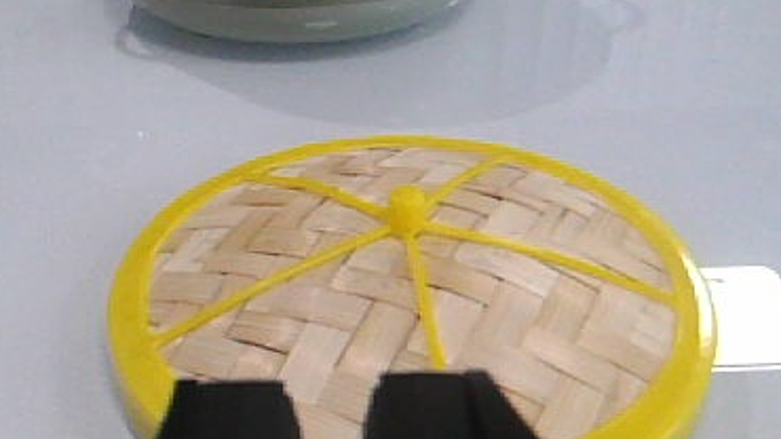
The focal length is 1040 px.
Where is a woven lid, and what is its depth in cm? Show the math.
Pixel: (330, 266)
Edges: (118, 377), (702, 286)
Size in pixels = √((702 - 118)² + (377 - 286)²) = 591 px
Physical size ≈ 21.1 cm
Depth = focal length × physical size / size in pixels = 1040 × 21.1 / 591 = 37.1 cm
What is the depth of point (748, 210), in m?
0.46
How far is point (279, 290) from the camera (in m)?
0.36
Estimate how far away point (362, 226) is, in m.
0.39
